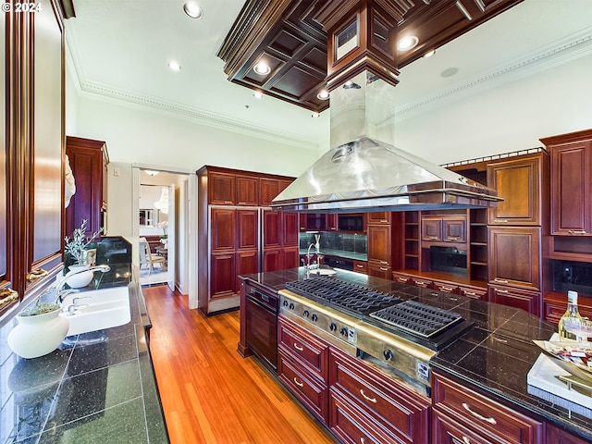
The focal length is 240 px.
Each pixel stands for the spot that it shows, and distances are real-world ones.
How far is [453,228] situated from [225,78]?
146 inches

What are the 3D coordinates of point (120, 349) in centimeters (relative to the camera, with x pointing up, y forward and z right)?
(-61, 118, -84)

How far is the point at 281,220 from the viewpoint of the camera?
4680 millimetres

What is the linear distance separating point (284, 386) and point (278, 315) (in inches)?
24.4

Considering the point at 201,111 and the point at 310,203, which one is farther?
the point at 201,111

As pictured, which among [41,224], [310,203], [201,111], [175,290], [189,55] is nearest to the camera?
[41,224]

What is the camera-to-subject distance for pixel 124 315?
1.85m

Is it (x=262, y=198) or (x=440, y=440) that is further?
(x=262, y=198)

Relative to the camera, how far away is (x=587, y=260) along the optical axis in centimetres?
236

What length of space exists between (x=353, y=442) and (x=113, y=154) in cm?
445

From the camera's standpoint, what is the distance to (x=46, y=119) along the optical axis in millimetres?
855

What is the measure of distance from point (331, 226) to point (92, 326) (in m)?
4.17

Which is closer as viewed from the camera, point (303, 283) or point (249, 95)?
point (303, 283)

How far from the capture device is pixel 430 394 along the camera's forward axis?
1166 mm

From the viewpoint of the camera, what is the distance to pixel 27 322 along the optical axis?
1.05 metres

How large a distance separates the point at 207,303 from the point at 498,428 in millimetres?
3753

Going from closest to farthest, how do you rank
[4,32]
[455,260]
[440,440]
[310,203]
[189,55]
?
[4,32]
[440,440]
[310,203]
[189,55]
[455,260]

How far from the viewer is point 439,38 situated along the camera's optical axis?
6.10 ft

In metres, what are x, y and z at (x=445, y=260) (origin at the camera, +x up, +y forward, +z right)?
(-0.57, 3.65, 2.23)

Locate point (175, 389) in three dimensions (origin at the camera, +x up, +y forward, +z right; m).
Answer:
(-1.57, 2.28, -1.13)

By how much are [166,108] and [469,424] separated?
492 cm

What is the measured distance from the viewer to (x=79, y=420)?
0.75 meters

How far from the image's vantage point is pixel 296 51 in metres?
2.14
